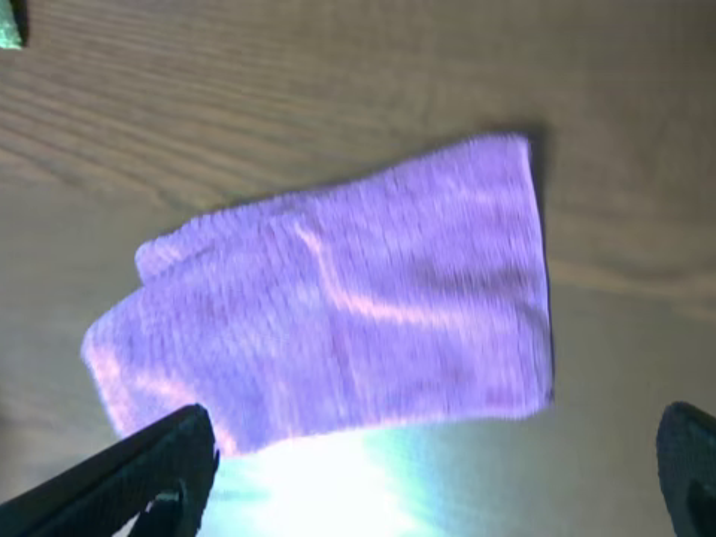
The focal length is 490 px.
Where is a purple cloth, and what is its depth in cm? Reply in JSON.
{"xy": [337, 308], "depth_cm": 31.4}
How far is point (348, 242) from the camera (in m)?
0.298
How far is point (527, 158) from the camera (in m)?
0.288
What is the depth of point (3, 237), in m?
0.370
